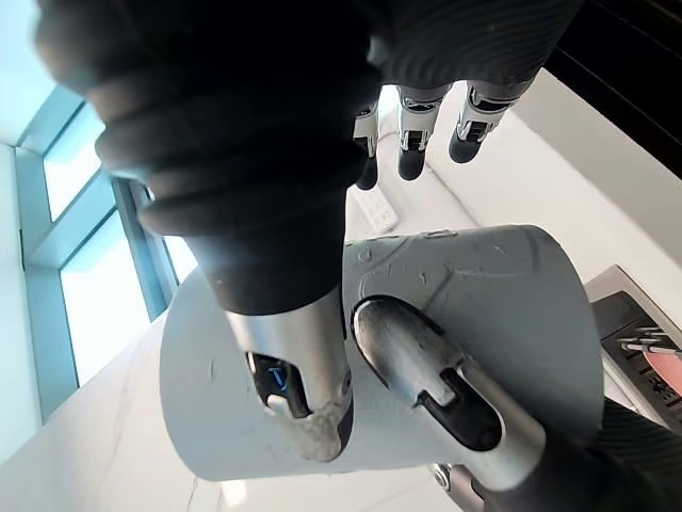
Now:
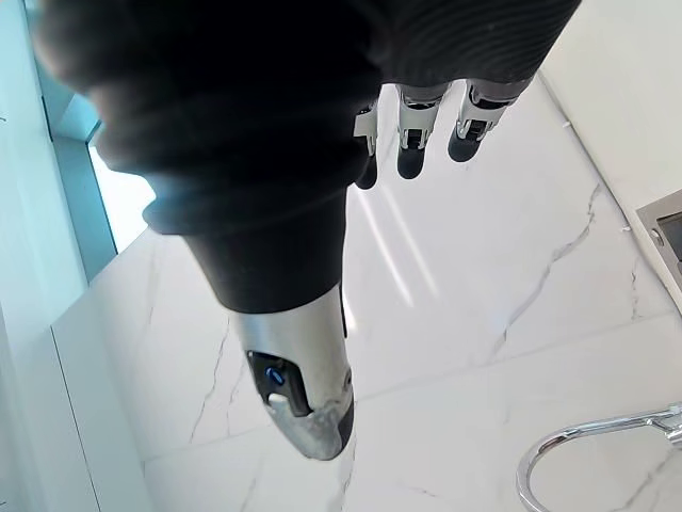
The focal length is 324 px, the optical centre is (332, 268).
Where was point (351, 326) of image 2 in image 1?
hidden
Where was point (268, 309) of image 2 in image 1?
on the gripper
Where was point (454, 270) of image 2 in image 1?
hidden
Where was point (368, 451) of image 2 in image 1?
out of view
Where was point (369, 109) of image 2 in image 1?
on the gripper
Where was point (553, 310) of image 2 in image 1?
hidden
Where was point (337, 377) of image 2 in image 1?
on the gripper
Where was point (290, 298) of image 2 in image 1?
on the gripper
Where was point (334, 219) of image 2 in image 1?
on the gripper
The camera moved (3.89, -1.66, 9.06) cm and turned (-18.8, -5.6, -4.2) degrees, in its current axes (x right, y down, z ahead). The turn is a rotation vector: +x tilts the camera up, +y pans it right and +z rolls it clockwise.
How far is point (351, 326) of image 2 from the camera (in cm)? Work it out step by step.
Same point in image 1: hidden, so can't triangulate
Depth ≈ 80.6 cm
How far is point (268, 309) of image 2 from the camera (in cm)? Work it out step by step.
Same point in image 1: it moves with the camera, so can't triangulate
Depth ≈ 6.4 cm
